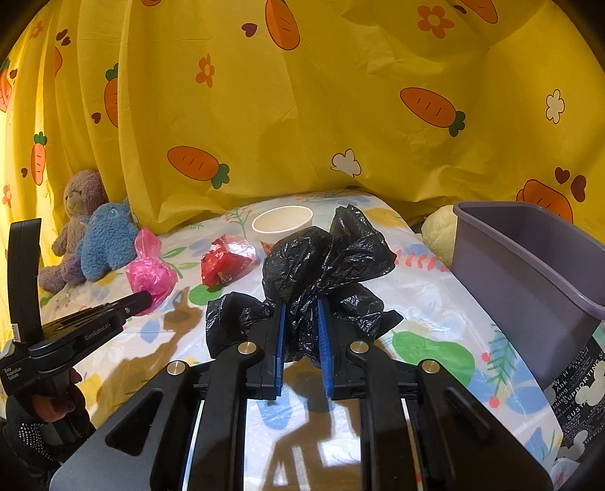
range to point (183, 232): 50 cm.
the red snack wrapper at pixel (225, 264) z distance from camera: 30 cm.
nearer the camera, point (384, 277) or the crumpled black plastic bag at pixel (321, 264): The crumpled black plastic bag at pixel (321, 264).
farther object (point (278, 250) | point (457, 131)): Point (457, 131).
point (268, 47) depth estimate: 28 cm.
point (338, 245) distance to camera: 11 cm.
